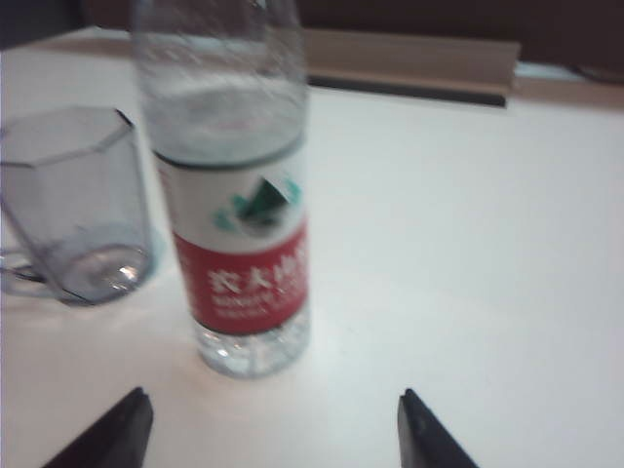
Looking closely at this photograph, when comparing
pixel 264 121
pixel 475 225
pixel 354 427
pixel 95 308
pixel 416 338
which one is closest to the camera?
pixel 264 121

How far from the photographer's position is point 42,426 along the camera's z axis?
8.27 inches

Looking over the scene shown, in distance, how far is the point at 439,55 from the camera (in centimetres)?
60.2

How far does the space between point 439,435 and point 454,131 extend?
0.439 meters

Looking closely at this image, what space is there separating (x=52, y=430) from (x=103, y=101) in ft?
1.600

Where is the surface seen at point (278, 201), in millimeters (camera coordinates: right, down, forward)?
(-15, -12, 173)

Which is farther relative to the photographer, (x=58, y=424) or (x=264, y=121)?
(x=58, y=424)

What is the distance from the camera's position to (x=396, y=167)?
0.414 m

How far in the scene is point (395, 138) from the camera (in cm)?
46.5

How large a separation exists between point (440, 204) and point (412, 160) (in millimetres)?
80

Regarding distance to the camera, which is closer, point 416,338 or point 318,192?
point 416,338

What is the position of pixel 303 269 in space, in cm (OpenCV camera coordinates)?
(-0.7, 1.8, 21.1)

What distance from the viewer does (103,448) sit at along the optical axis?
3.16 inches

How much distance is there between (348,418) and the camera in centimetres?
20.8

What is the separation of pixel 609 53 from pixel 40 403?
0.684m

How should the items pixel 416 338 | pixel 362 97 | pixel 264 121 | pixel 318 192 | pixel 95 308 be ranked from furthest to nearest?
pixel 362 97, pixel 318 192, pixel 95 308, pixel 416 338, pixel 264 121

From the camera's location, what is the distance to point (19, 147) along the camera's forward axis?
0.831 ft

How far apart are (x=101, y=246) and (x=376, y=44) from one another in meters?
0.506

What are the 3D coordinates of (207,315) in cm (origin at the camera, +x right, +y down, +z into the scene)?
(-5.0, 3.8, 20.2)

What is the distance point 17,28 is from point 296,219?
99.5cm

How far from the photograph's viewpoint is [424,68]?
2.032ft

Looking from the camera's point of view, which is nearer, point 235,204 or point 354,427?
point 235,204

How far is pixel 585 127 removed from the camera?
0.474 meters
